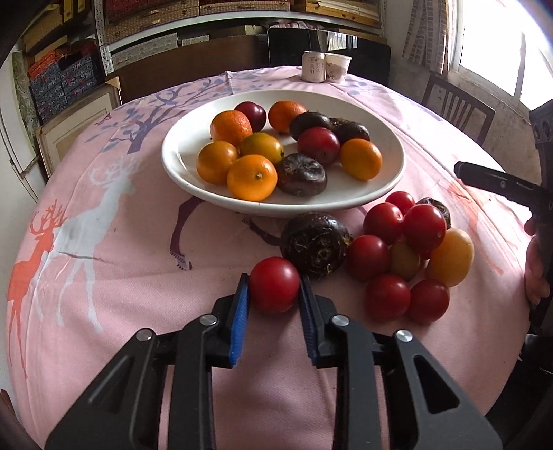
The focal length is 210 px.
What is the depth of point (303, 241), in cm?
11.5
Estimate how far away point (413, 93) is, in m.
1.075
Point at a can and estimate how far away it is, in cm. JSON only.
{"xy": [312, 66], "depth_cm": 43.2}
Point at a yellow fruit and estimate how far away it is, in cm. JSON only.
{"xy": [451, 258], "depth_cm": 10.0}
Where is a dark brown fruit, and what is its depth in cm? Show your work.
Pixel: (314, 244)
Endpoints: (291, 219), (339, 266)
Span in pixels = √((339 − 291)² + (266 − 219)²) = 67 px
Physical span ≈ 4.0 cm
Depth = focal length × physical span ÷ span in pixels = 210 × 4.0 ÷ 67 = 12.5 cm
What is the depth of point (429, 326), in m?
0.100
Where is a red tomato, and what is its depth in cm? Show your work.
Pixel: (274, 283)
Endpoints: (274, 256), (274, 313)
Span in pixels = 313 − 256 = 57 px
Physical span ≈ 3.1 cm
Depth = focal length × physical span ÷ span in pixels = 210 × 3.1 ÷ 57 = 11.4 cm
